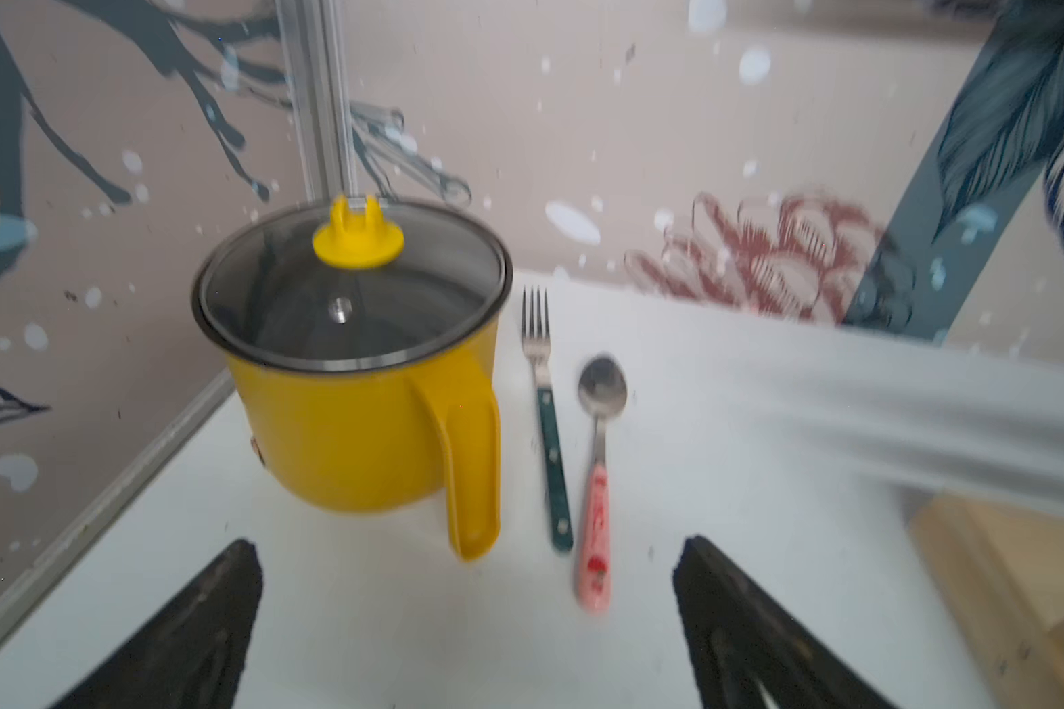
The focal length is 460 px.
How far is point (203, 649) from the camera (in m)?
0.076
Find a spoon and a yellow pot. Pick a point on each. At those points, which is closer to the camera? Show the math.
Spoon: pixel (600, 388), depth ≈ 34.1 cm
Yellow pot: pixel (348, 321), depth ≈ 21.0 cm
Comparison: 21.0 < 34.1
Answer: yellow pot
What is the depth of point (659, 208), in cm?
46.0
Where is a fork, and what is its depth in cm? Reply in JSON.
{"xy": [533, 298], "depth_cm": 45.4}
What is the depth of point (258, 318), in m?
0.215
